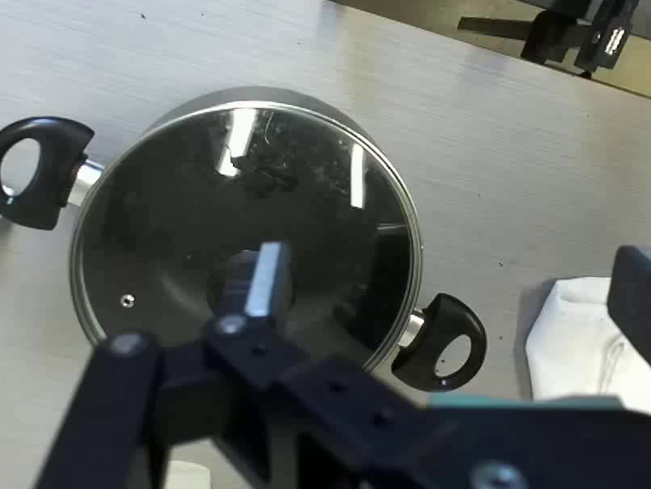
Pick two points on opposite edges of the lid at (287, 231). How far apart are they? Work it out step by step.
Real size ≈ 23.5 cm
Edge pixels: (83, 211), (419, 244)
Size in the image = √((419 − 83)² + (244 − 211)²) = 338 px
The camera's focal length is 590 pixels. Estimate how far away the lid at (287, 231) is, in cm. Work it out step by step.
Depth = focal length × real size / size in the image = 590 × 23.5 / 338 = 41.0 cm
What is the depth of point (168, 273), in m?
0.420
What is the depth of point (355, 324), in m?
0.426
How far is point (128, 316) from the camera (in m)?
0.425
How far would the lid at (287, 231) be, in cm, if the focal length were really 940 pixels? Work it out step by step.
Depth = focal length × real size / size in the image = 940 × 23.5 / 338 = 65.4 cm
